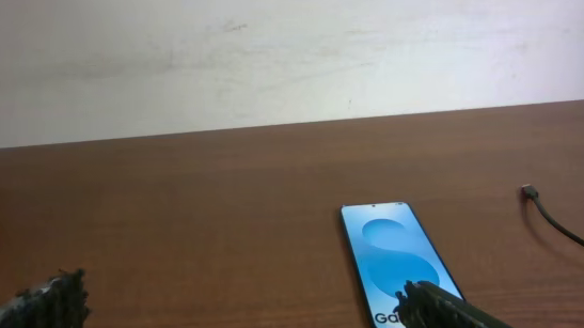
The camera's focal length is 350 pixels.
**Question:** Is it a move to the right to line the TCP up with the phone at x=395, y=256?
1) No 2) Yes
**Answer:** 2

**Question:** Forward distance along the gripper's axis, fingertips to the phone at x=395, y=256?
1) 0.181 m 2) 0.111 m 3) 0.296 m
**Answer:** 1

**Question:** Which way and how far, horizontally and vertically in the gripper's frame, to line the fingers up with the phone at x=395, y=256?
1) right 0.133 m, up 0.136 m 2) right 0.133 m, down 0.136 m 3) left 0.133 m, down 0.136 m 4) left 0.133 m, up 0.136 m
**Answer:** 2

